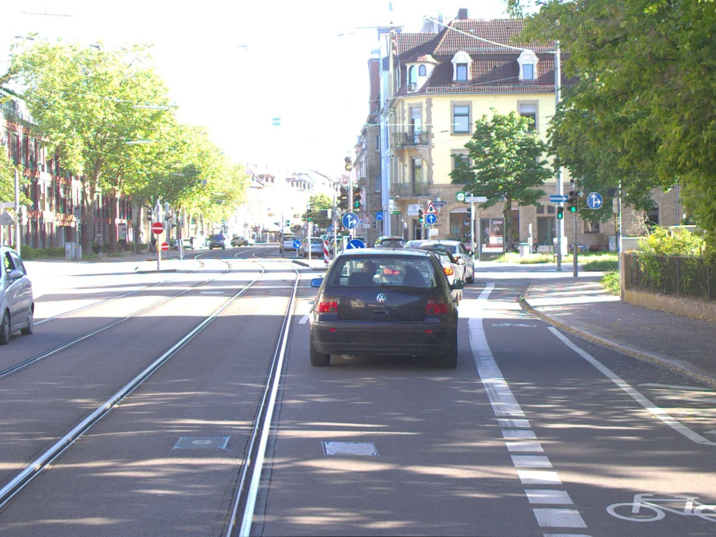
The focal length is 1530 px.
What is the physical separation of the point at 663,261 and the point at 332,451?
68.7ft

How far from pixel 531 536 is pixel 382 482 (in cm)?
181

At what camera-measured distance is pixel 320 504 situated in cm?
881

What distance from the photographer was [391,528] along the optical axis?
26.7ft

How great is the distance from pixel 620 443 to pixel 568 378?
5.18 m

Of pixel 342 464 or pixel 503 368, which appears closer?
pixel 342 464

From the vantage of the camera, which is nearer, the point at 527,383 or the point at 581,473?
the point at 581,473

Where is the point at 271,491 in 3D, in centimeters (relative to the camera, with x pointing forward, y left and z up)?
(922, 52, -133)

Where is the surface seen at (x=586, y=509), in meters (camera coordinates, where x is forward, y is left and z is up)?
(8.83, -1.32, -1.38)

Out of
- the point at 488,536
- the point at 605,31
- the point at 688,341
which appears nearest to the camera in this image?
the point at 488,536

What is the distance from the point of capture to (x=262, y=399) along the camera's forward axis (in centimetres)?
1440

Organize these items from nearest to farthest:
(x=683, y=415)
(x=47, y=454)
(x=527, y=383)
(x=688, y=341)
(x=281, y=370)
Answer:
(x=47, y=454) < (x=683, y=415) < (x=527, y=383) < (x=281, y=370) < (x=688, y=341)

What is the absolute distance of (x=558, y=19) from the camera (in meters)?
21.4

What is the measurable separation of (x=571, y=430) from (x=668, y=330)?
470 inches

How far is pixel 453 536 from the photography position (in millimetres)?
7982

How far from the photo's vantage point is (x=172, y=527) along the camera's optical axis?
8.14 m

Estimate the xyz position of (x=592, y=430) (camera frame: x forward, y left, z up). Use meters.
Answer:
(12.32, -1.88, -1.29)

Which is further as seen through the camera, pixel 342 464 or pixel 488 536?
pixel 342 464

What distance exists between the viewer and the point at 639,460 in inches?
424

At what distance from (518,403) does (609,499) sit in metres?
5.13

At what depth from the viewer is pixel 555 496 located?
9.21 m

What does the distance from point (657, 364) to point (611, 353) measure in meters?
1.50

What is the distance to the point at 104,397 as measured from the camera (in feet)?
48.4
